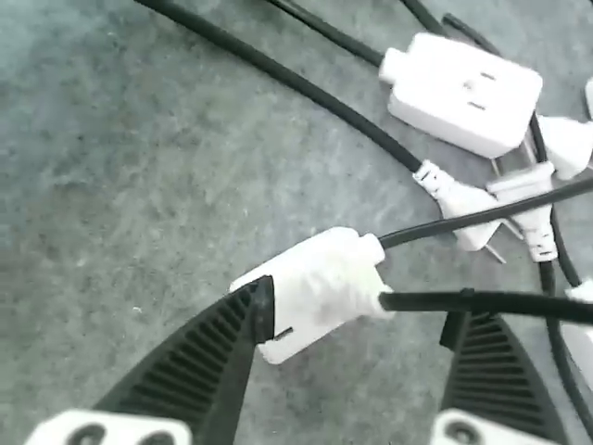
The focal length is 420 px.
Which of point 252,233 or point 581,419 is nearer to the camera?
point 252,233

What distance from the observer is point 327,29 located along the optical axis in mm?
164

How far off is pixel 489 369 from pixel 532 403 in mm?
10

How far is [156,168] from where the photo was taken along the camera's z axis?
0.152 m

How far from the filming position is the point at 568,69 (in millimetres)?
187

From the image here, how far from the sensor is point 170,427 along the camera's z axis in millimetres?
74

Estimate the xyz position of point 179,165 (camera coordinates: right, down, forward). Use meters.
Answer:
(-0.041, -0.019, 0.154)

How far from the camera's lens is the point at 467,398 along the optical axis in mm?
83

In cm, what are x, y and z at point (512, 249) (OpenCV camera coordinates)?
(9.5, 1.3, 18.1)

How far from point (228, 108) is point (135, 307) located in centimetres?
8.0

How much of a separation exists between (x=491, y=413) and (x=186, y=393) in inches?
2.33

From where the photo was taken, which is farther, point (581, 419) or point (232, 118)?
point (581, 419)

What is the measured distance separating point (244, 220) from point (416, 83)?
0.262 feet

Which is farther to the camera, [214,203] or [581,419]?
[581,419]

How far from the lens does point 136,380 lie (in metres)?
0.086

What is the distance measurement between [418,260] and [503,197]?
0.042 metres

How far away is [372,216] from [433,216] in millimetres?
26

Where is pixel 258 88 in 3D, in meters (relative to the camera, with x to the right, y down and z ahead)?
(-0.013, -0.050, 0.160)

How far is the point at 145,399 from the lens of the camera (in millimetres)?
82

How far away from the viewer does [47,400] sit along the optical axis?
0.476ft

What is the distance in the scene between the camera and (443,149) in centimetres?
17.5
